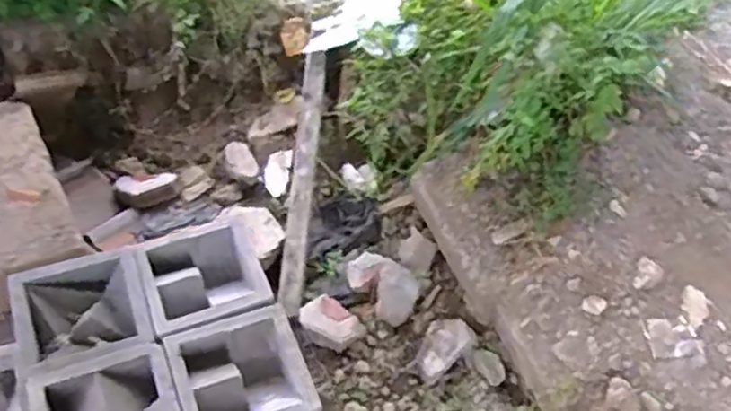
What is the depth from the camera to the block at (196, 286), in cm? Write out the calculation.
Edge pixels: (145, 297), (260, 263)
Actual span across the view ≈ 20.9 cm
Apparent span = √((260 - 145)² + (297 - 263)²) = 120 px
Focal length ≈ 700 px
Distance from the camera = focal length · actual span / apparent span = 700 · 20.9 / 120 = 121.9 cm
